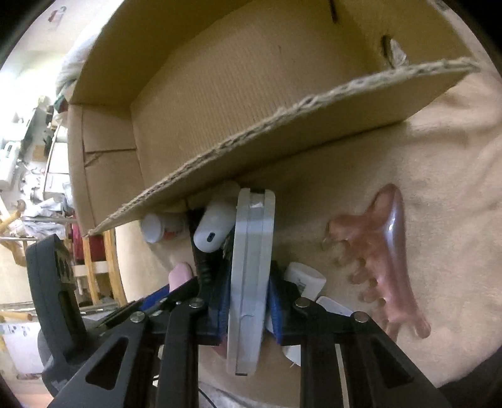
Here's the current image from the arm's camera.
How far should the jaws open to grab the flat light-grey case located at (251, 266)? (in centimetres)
1.9 cm.
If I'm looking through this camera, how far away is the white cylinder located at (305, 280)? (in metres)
0.107 m.
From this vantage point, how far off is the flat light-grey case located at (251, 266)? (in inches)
3.8 in.
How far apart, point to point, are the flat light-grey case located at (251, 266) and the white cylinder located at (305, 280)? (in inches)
1.4 in.
